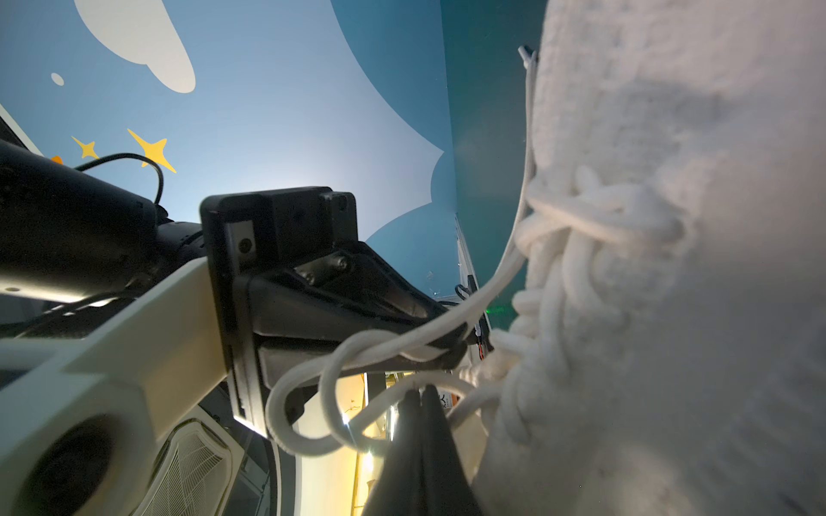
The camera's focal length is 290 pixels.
Prompt: sideways + vertical offset from gripper axis to the crossed lacing at (615, 213)
Response: 3.6 centimeters to the right and 6.8 centimeters up

Prompt: For this image, determine the depth of the crossed lacing at (615, 213).
Response: 5.2 centimeters

